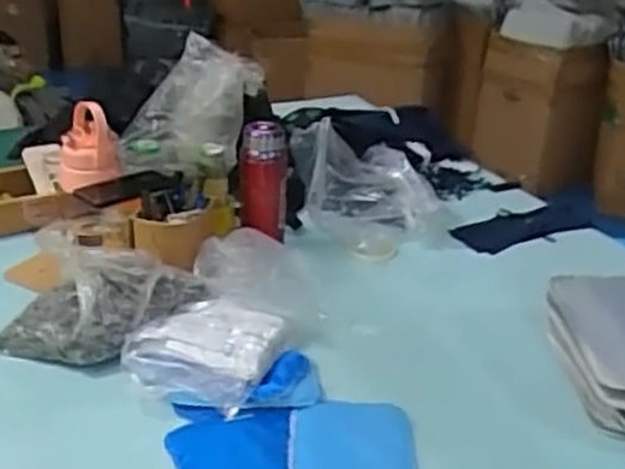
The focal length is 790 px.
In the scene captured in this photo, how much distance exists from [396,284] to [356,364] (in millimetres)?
177

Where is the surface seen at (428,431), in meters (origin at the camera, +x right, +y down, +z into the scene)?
(0.156, 0.265, 1.063)

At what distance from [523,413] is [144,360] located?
50.1cm

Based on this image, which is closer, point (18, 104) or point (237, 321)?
point (237, 321)

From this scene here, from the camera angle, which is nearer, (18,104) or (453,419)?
(453,419)

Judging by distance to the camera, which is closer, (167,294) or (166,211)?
(167,294)

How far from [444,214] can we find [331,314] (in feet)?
1.07

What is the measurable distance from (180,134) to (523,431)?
2.779 ft

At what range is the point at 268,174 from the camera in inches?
49.77

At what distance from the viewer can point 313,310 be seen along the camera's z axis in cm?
117.5

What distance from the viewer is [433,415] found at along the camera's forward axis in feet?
3.52

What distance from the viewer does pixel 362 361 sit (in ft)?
3.71

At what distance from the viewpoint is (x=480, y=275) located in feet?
4.13

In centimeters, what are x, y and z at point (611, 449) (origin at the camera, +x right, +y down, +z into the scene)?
(36.8, 26.4, 97.7)

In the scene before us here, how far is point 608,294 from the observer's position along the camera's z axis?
1056 mm

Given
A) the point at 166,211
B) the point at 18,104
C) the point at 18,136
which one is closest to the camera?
the point at 166,211

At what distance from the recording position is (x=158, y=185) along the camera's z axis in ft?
4.21

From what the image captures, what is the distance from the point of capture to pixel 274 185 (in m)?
1.27

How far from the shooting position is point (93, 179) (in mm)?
1274

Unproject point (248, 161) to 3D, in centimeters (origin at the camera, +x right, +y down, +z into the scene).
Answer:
(-10.2, -11.6, 125.0)

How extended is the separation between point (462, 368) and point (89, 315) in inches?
20.42

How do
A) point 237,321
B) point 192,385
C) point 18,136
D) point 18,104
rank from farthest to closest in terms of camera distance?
point 18,104 > point 18,136 > point 237,321 > point 192,385

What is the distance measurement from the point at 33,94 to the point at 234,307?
1.22m
